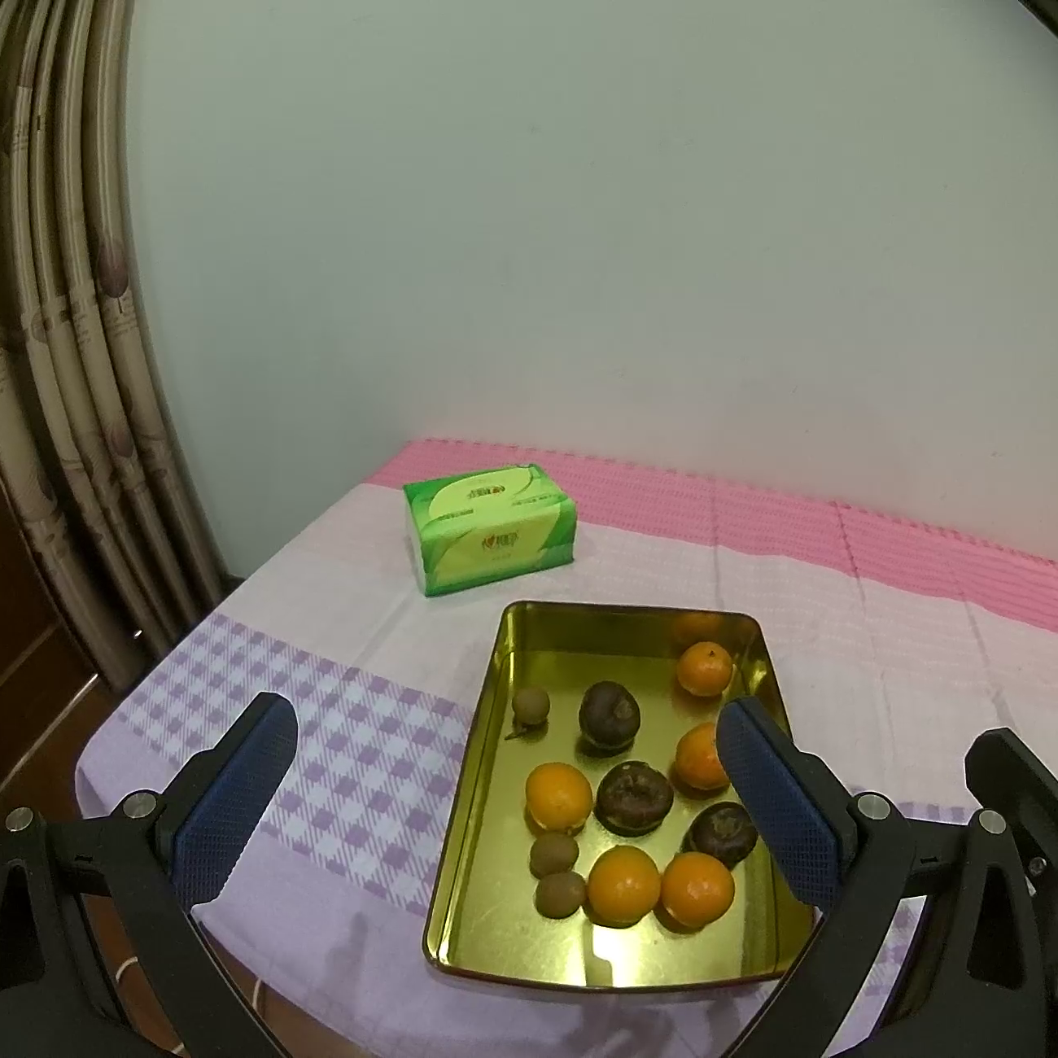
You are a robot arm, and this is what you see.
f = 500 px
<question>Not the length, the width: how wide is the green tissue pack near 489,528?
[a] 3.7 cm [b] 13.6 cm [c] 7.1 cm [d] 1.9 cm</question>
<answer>[b]</answer>
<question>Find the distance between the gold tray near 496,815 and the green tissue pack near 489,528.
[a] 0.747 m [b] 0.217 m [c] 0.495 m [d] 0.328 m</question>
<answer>[b]</answer>
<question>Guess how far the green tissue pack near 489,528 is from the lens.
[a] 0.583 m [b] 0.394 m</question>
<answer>[b]</answer>
